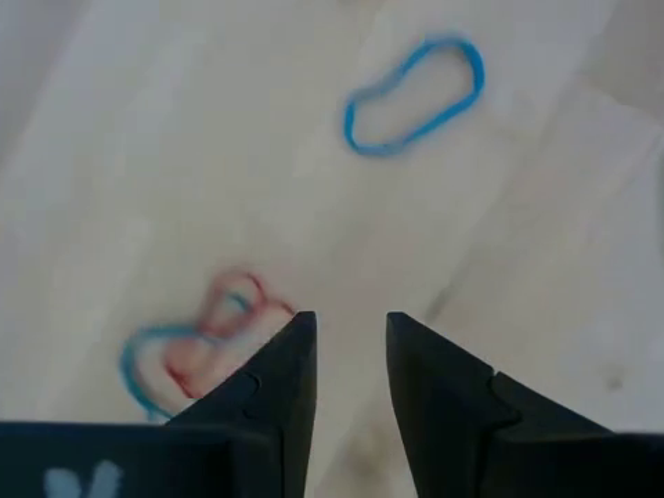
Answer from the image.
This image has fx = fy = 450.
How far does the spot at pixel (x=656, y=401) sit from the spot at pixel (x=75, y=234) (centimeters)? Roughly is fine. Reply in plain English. About 30 cm.
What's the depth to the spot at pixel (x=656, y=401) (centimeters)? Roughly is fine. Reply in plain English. Somewhere near 22 cm.
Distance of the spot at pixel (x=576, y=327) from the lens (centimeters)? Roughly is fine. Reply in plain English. I'd say 22 cm.
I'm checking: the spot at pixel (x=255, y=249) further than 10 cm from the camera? yes
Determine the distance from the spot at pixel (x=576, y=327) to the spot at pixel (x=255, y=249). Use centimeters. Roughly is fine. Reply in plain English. Looks like 16 cm.
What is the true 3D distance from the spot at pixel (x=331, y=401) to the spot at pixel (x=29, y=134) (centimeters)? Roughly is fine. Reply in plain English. The distance is about 22 cm.
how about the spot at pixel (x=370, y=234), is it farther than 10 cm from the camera yes
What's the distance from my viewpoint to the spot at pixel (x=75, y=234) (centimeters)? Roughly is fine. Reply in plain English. Looks like 23 cm.
